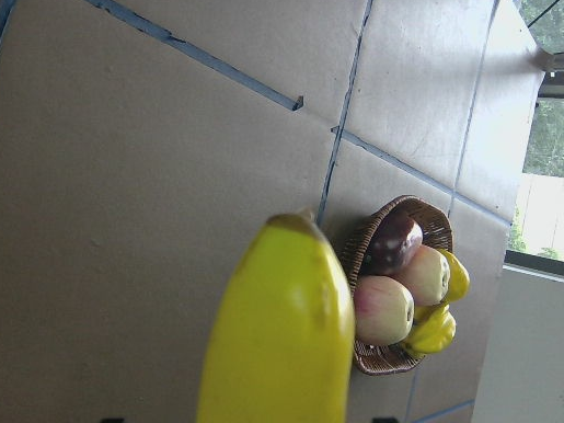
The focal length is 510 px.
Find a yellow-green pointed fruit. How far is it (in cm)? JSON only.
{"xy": [277, 363], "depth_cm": 11.2}
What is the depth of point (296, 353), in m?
0.112
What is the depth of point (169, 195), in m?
0.412
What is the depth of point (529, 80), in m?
1.120
